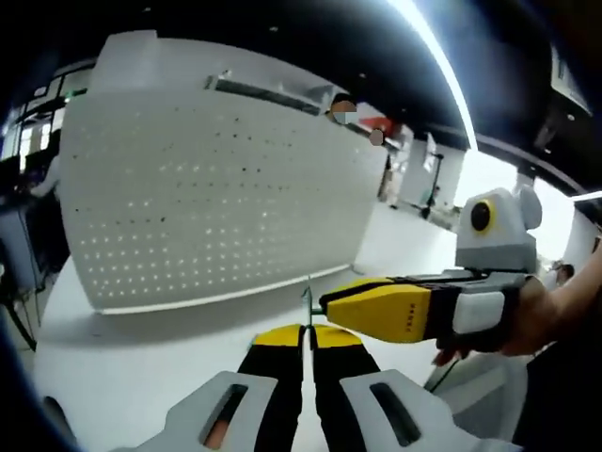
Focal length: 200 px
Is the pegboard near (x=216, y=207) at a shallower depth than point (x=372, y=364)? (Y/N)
N
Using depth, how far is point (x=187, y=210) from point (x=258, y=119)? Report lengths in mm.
179 mm or so.
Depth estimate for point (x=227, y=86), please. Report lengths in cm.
Close to 173.7 cm.
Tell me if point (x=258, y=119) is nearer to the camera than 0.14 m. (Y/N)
N
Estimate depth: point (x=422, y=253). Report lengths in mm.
Roughly 850 mm from the viewpoint.
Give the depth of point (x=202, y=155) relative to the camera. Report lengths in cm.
Around 25.0 cm.
